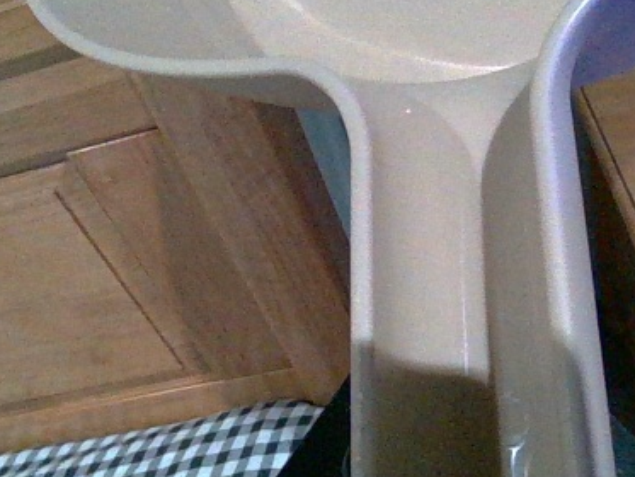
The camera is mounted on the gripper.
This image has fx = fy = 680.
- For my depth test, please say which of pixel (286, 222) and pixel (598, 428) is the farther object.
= pixel (286, 222)
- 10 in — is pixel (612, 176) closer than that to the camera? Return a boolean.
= false
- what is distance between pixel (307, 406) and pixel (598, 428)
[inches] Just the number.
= 19.4
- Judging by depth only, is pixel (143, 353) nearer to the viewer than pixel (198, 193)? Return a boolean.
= false
